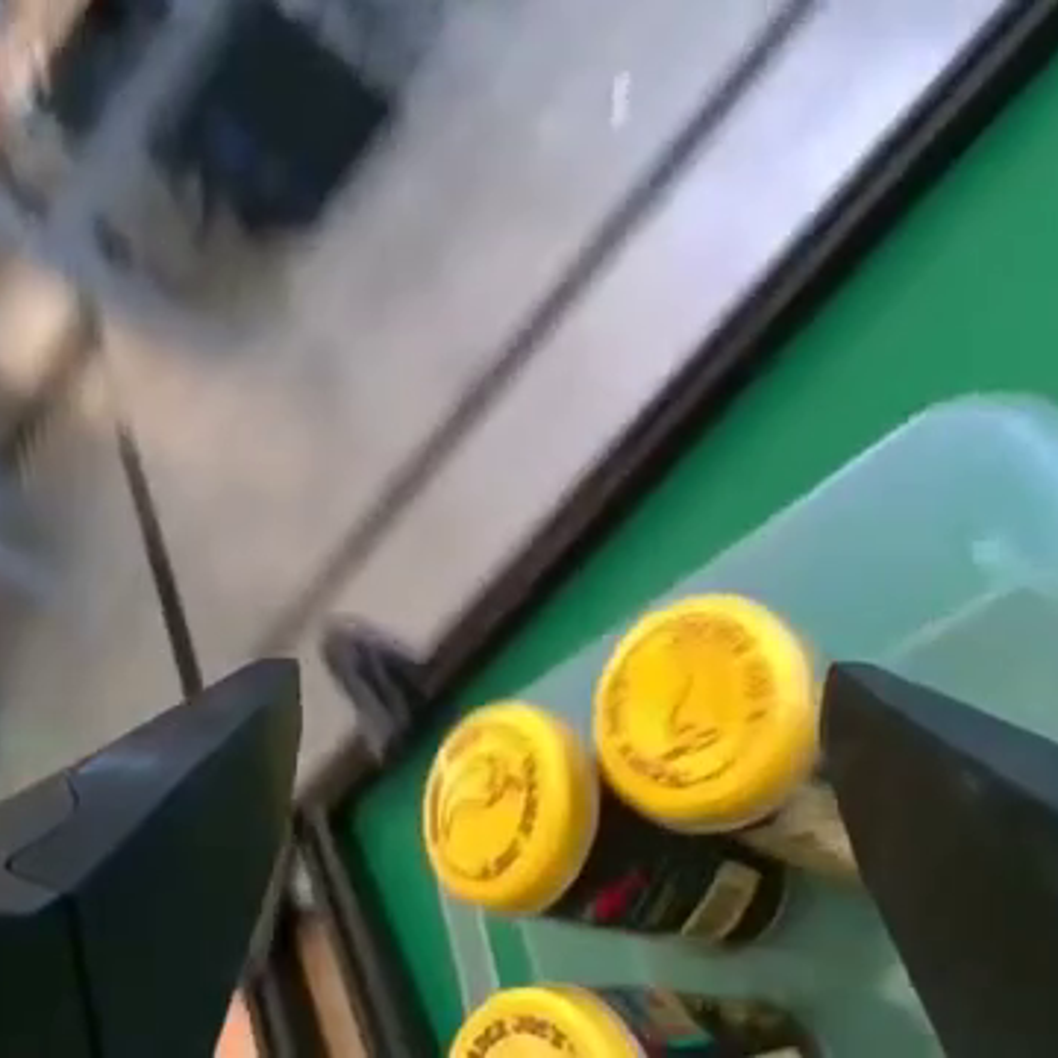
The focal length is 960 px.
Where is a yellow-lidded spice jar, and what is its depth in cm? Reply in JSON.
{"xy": [539, 841], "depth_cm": 21.8}
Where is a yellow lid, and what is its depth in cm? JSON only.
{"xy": [709, 689], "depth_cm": 20.0}
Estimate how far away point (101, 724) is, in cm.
235.0
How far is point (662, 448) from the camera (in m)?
0.373
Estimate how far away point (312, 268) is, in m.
2.530
